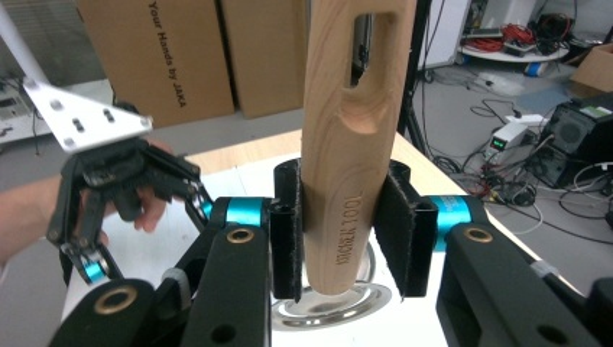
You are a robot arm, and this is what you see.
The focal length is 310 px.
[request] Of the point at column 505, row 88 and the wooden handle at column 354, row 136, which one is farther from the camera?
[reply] the point at column 505, row 88
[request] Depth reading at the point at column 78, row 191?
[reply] about 0.27 m
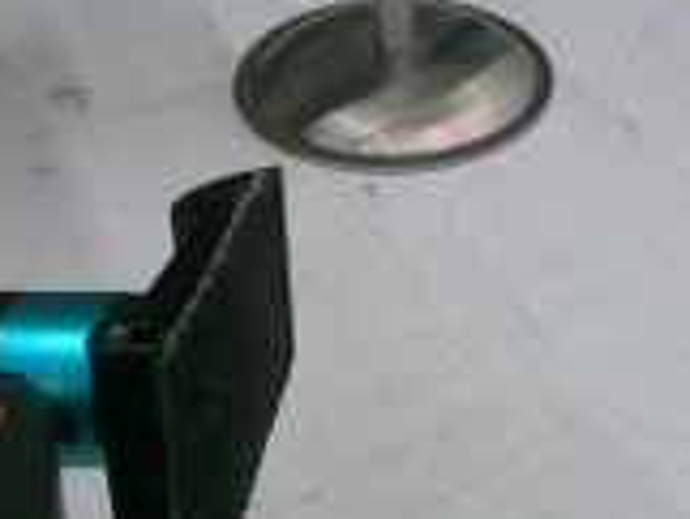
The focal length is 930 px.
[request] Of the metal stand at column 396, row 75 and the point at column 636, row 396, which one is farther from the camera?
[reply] the metal stand at column 396, row 75
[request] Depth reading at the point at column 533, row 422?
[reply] about 0.28 m
